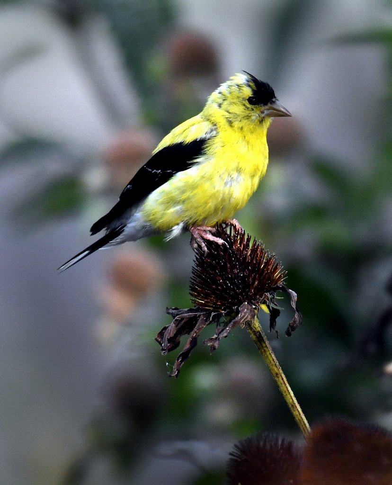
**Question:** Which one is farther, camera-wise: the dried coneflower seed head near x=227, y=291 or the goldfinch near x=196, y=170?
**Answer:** The goldfinch lies farther out.

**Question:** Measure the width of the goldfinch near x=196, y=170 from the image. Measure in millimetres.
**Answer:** Approximately 47 mm.

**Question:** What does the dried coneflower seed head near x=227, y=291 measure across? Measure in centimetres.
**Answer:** I'd say 5 cm.

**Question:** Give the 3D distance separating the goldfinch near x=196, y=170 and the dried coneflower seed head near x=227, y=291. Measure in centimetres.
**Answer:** 10 cm

